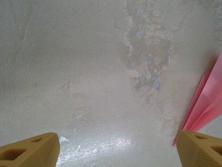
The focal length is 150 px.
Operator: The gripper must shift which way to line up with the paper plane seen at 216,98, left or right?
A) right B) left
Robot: A) right
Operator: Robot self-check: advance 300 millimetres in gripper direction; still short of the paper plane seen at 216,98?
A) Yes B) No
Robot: B) No
